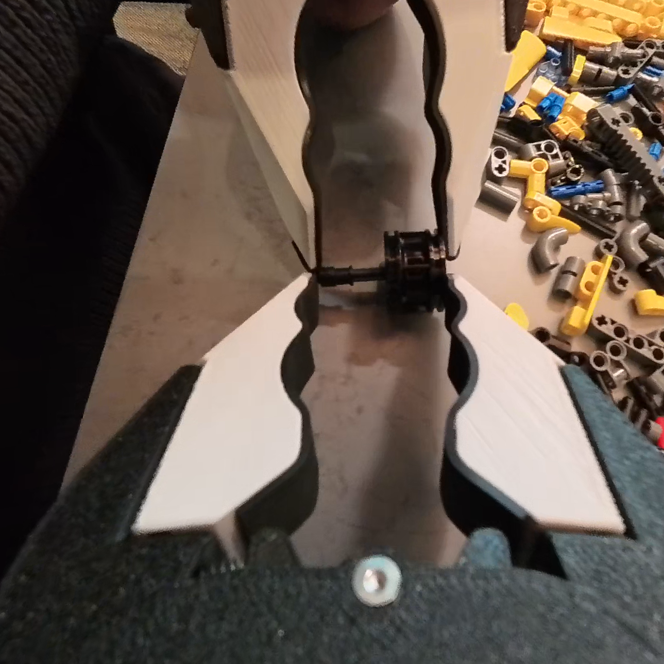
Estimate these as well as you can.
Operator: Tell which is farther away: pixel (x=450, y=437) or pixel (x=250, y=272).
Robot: Pixel (x=250, y=272)
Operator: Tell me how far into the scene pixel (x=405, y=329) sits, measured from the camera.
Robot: ~16 cm
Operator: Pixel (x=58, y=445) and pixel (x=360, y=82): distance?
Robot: ~20 cm
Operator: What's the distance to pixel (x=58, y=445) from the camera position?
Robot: ~18 cm
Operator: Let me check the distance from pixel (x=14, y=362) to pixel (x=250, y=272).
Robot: ~9 cm
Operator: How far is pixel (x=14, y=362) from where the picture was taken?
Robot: ~17 cm
